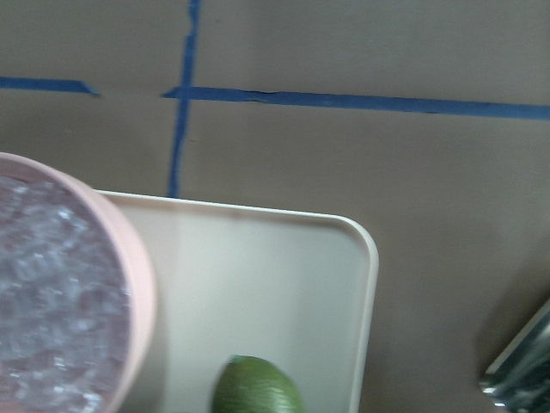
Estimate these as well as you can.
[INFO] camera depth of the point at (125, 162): 13.0 inches.
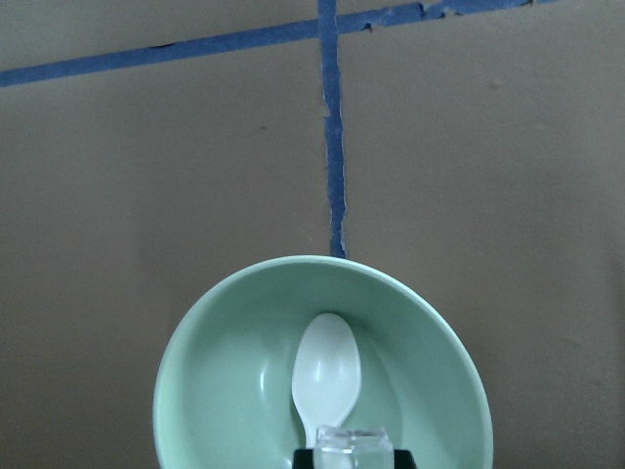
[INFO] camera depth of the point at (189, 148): 9.9 inches.
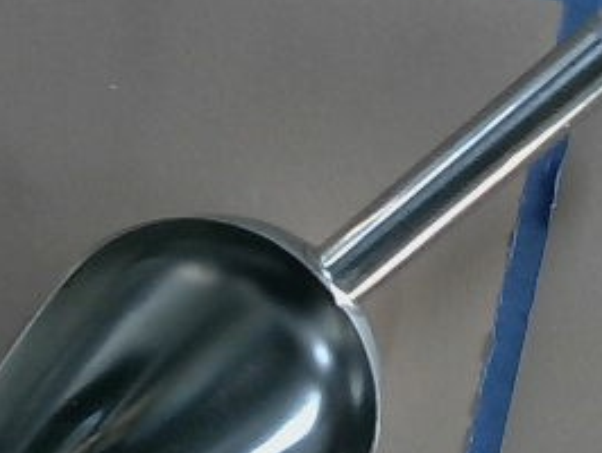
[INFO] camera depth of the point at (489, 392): 12.2 inches.
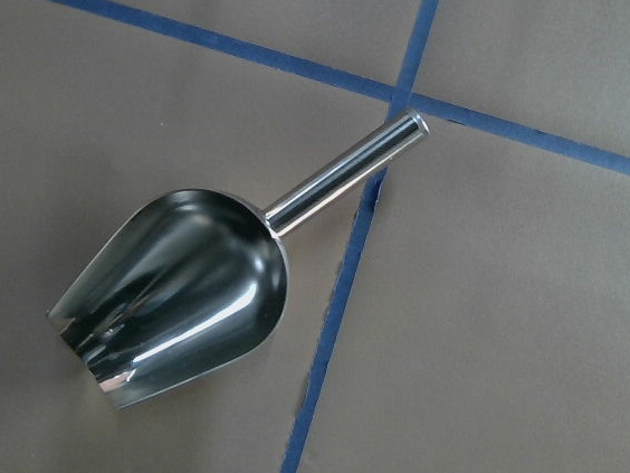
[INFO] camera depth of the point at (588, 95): 12.5 inches.
